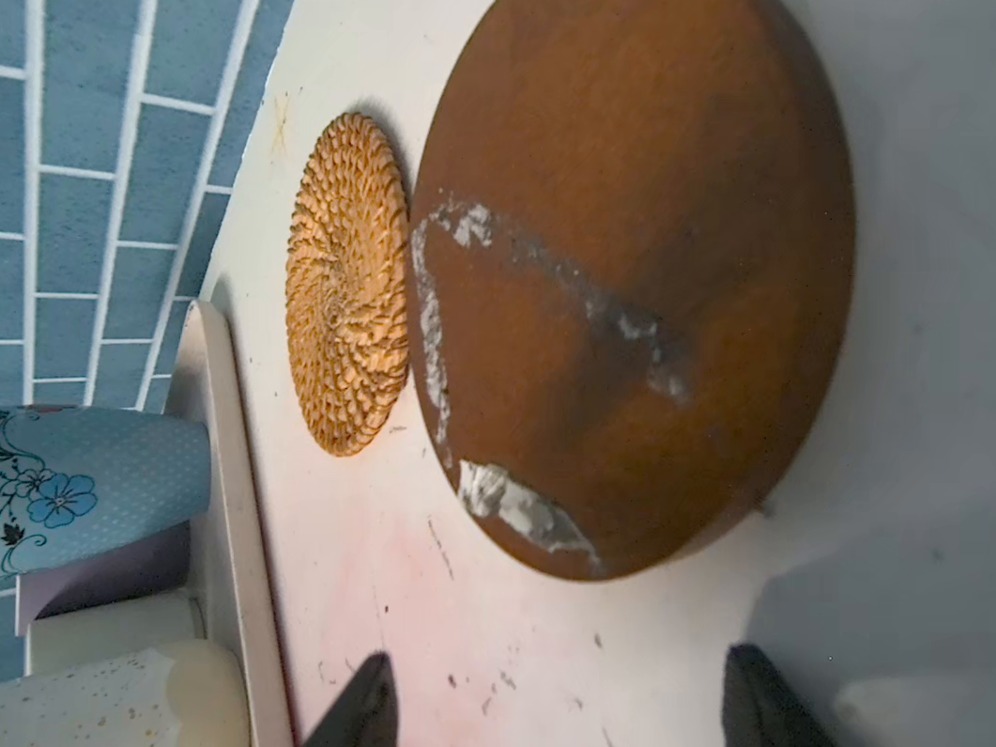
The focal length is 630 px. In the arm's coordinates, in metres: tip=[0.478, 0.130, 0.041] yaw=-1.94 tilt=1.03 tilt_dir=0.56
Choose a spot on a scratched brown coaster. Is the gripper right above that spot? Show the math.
Scratched brown coaster: pixel (633, 247)
Going straight down, the gripper lands at: (660, 641)
Offset right in the image ~ 0.008 m, after correcting for the viewing angle (in raw pixels, the point is left of the landing spot)
Offset up in the image ~ 0.061 m
Image right, in the arm's axes = (cos(yaw), sin(yaw)) = (cos(-1.94), sin(-1.94)) = (-0.361, -0.933)
Image up, in the arm's axes = (-sin(yaw), cos(yaw)) = (0.933, -0.361)
Move = offset right * image right + offset up * image up = 0.008 * (-0.361, -0.933) + 0.061 * (0.933, -0.361) = (0.054, -0.029) m
Goal = tip + move = (0.478, 0.130) + (0.054, -0.029) = (0.532, 0.101) m
Length of the move = sqrt(0.054**2 + (-0.029)**2) = 0.061 m
Lined up (within 0.02 m)? 0.061 >= 0.02, so no
